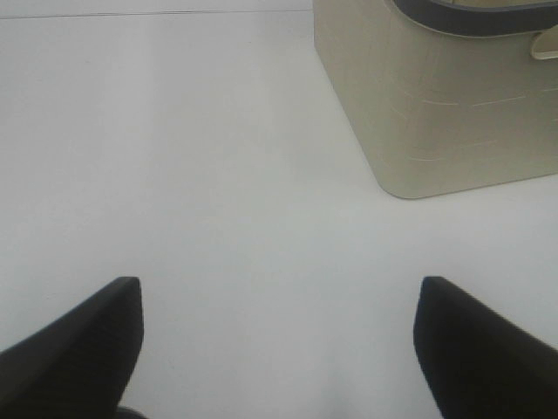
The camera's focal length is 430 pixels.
> Tell me the sideways offset of the beige bin at column 436, row 105 relative to the end effector.
12.7 centimeters to the right.
> How far should the end effector advance along its axis to be level with the beige bin at column 436, row 105?
About 23.9 centimeters.
> Give the vertical distance between the gripper's pointing direction and the beige bin at column 436, row 105 in the hand-mounted camera view.
1.6 centimeters up.
